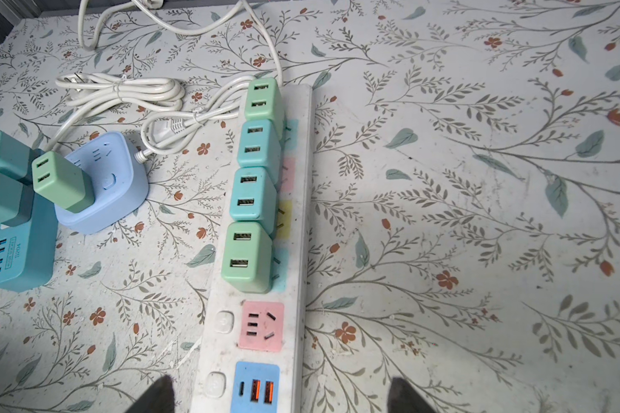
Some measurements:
For a person facing the camera, which one is on their right, the teal socket block at (20, 260) or the white power strip at (293, 326)?
the teal socket block
If the image is covered over from the top downward, is the white power strip at (293, 326) hidden before the teal socket block at (20, 260)?
no
Pick the item nearer the photo's left edge: the teal socket block at (20, 260) or the pink socket at (261, 326)?
the teal socket block
Sorting the teal socket block at (20, 260) and the white power strip at (293, 326) by pixel row counted from the top, smallest first, which ends up first in the list: the teal socket block at (20, 260) or the white power strip at (293, 326)?
the teal socket block
